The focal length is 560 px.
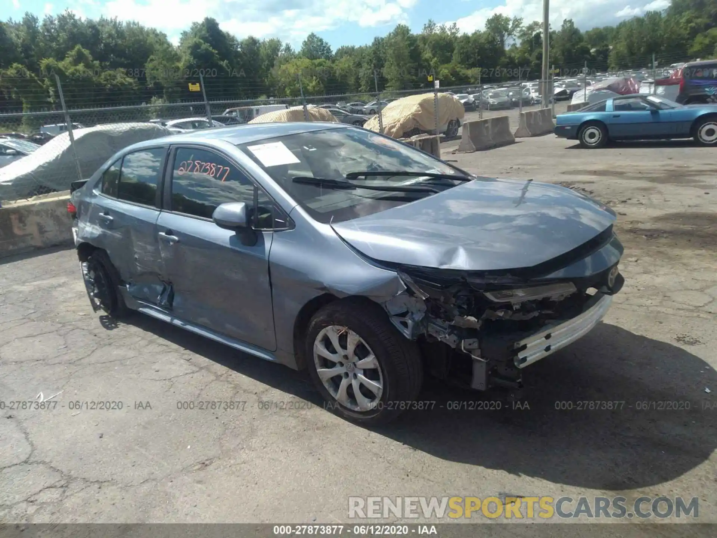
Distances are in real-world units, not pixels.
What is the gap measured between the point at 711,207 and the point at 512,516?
6847 mm

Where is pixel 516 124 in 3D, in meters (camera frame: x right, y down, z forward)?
(7.62, -6.95, 27.14)

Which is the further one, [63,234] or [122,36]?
[122,36]

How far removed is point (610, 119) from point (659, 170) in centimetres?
411

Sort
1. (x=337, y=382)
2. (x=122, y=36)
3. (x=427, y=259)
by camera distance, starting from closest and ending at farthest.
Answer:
(x=427, y=259) → (x=337, y=382) → (x=122, y=36)

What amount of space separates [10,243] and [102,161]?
3913 millimetres

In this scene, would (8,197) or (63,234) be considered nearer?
(63,234)

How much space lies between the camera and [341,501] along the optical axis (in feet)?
9.29

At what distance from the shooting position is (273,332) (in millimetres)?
3650

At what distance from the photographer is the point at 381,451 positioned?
10.5 ft

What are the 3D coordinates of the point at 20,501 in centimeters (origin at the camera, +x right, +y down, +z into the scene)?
(-183, 126, 304)

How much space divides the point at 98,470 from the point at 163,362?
1.34 m

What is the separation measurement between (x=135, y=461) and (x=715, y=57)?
2565 inches

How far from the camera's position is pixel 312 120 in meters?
19.2

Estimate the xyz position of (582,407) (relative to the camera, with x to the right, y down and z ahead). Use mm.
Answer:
(1367, 843, 3434)

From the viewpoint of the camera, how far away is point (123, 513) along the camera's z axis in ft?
9.48

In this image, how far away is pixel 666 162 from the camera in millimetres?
11883

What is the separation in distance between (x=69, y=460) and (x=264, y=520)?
1433 millimetres

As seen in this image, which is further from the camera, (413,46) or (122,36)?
(413,46)

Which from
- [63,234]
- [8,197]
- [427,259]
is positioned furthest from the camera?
[8,197]

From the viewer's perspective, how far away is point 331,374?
11.1ft

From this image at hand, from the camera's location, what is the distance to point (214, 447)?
3377mm

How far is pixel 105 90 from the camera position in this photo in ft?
97.1
